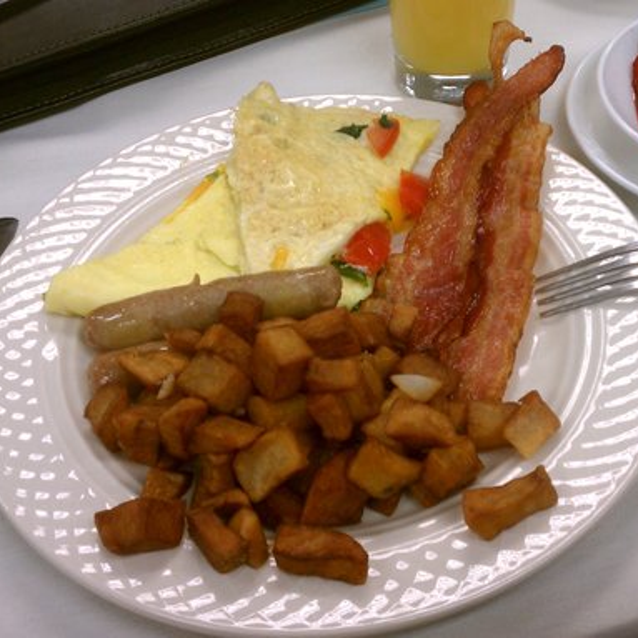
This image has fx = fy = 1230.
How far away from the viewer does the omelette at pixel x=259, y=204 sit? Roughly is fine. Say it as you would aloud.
fifty-two centimetres
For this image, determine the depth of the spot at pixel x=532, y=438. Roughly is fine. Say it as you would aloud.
forty-two centimetres
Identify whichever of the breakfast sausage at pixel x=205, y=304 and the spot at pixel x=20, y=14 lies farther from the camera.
the spot at pixel x=20, y=14
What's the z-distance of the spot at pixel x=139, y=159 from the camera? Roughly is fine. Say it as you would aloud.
fifty-three centimetres
